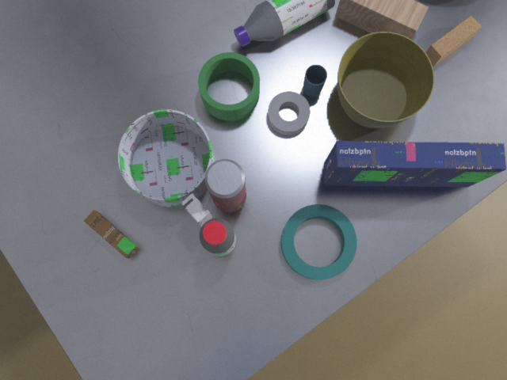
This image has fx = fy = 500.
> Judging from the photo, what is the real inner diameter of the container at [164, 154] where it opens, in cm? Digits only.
13.0
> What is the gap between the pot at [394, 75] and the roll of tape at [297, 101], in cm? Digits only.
4.7
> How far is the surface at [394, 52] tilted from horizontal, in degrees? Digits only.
77
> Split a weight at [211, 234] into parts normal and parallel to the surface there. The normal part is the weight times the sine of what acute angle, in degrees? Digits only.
90
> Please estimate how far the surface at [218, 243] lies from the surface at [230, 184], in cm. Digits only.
7.8
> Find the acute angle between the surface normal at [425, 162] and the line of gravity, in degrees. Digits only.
0
